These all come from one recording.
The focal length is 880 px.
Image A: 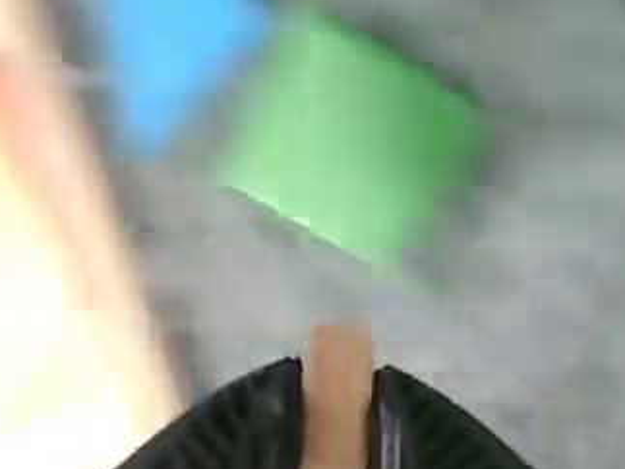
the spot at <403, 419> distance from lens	11 cm.
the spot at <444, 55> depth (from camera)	15 cm.
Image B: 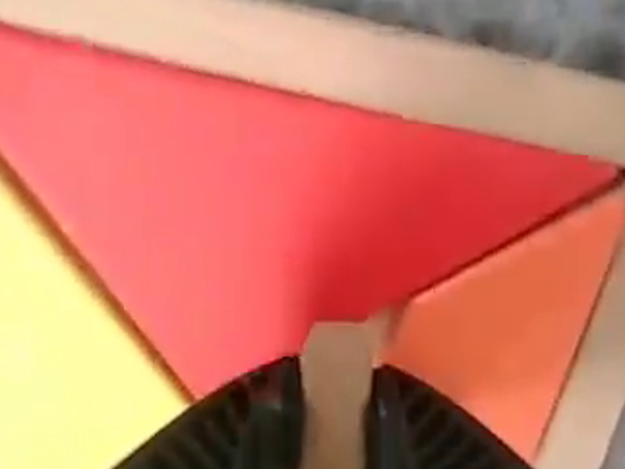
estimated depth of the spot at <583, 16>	12 cm.
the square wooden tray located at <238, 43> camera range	11 cm.
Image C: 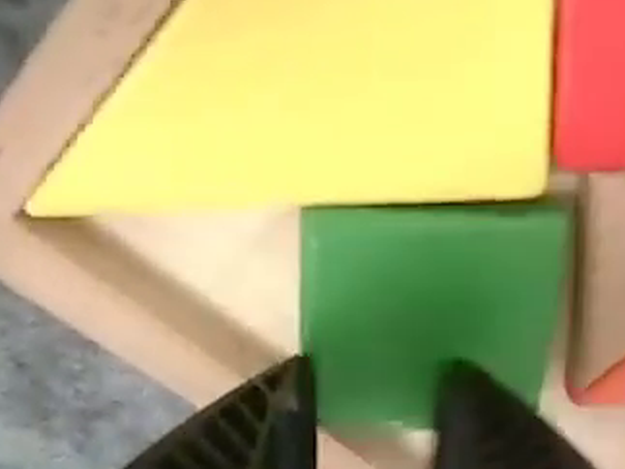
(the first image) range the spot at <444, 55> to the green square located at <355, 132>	2 cm.
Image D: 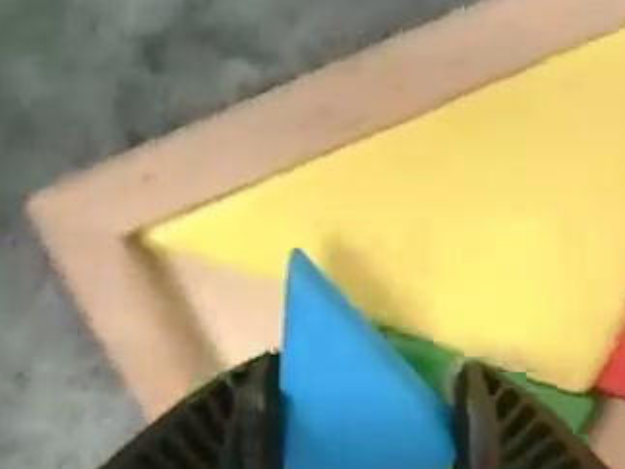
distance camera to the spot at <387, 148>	12 cm.
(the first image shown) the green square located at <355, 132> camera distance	15 cm.
